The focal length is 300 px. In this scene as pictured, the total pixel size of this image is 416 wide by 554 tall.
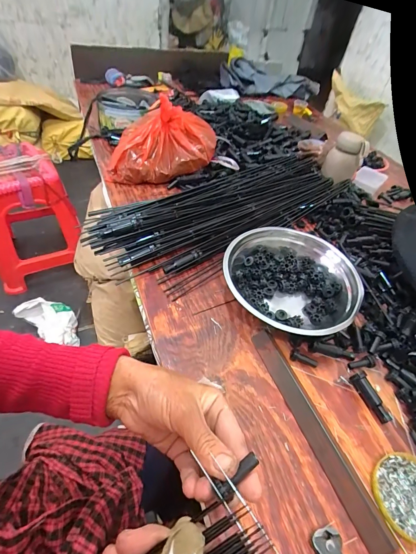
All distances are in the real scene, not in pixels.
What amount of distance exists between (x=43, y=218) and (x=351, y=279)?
162.9 centimetres

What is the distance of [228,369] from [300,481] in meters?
0.152

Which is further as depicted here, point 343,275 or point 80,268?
point 80,268

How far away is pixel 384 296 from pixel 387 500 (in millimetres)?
325

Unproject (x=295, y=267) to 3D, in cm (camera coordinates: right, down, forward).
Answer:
(16.0, -1.8, 55.6)

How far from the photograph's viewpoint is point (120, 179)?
28.07 inches

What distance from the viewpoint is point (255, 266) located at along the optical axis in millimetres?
550

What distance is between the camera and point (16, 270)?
1315 mm

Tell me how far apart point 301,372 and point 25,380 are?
346 millimetres

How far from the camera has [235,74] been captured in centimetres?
132.4

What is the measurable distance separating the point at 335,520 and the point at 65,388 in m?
0.310

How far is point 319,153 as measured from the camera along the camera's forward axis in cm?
81.3

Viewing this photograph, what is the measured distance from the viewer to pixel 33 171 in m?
1.186

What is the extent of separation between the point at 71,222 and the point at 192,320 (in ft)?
3.399

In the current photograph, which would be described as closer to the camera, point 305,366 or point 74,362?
point 74,362

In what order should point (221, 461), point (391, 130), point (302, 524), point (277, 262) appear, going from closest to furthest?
1. point (221, 461)
2. point (302, 524)
3. point (277, 262)
4. point (391, 130)

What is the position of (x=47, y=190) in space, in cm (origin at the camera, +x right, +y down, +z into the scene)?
(-62.5, -33.6, 118.6)

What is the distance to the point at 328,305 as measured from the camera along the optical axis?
512 mm

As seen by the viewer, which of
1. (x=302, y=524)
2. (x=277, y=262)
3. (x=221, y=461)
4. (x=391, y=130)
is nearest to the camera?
(x=221, y=461)

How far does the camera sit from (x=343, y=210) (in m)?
0.687

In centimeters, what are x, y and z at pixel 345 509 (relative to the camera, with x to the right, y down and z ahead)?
(14.9, 25.2, 33.0)

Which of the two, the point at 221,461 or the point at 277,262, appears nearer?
the point at 221,461

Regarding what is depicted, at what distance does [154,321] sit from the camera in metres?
0.469
